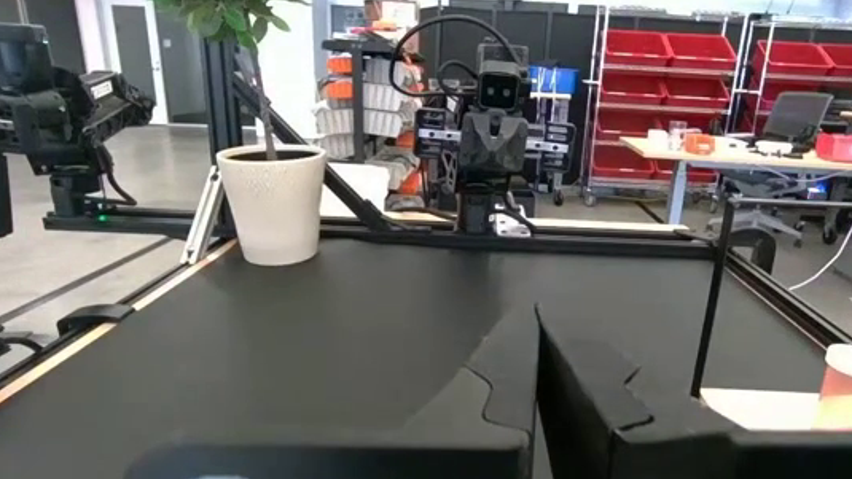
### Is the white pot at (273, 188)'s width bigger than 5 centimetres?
Yes.

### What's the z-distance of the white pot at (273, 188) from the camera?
About 61.2 centimetres from the camera.

